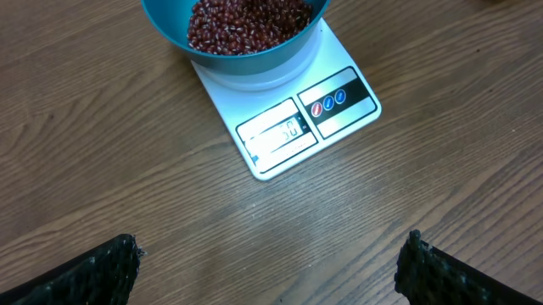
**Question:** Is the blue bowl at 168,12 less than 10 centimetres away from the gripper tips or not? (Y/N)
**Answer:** N

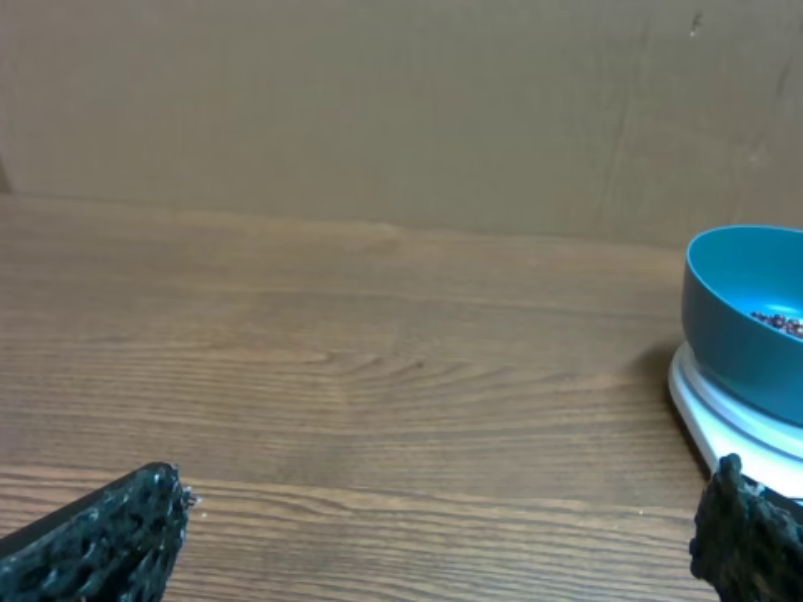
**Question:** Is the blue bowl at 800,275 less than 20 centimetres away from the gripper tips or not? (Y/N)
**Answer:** N

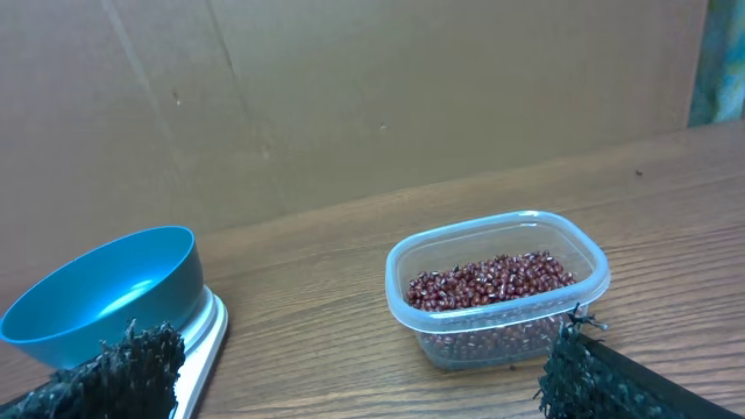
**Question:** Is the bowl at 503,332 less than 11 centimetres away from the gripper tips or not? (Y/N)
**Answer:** N

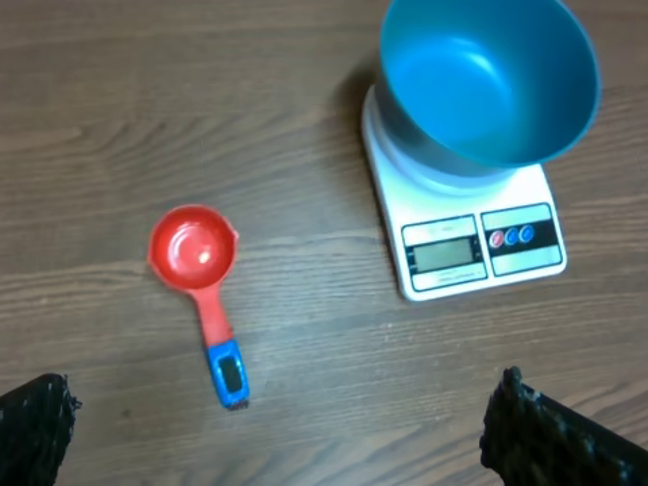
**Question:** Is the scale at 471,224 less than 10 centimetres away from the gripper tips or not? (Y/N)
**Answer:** N

